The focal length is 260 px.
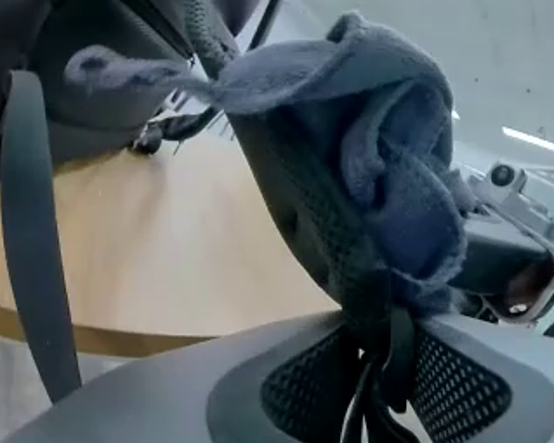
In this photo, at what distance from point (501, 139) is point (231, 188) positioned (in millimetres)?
6185

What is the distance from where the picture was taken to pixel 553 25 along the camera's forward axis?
4.378ft

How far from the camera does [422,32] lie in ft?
10.843

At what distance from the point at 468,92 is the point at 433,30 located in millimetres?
1751

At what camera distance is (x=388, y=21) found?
12.064 ft

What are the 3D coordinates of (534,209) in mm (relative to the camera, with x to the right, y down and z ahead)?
(150, -2, 107)

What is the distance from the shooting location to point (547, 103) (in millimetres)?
2426

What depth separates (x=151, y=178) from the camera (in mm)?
370

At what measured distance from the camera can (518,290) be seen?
0.349 ft

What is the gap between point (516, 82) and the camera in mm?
2641

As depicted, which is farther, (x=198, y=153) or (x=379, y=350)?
(x=198, y=153)

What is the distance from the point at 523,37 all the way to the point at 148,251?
4.243 metres

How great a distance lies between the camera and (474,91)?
3.734m

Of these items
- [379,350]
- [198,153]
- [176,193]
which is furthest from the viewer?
[198,153]

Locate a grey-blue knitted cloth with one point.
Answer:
(403, 146)

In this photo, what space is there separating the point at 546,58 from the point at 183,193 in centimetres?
432.5

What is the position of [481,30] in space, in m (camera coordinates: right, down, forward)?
(2.679, -2.725, 2.310)
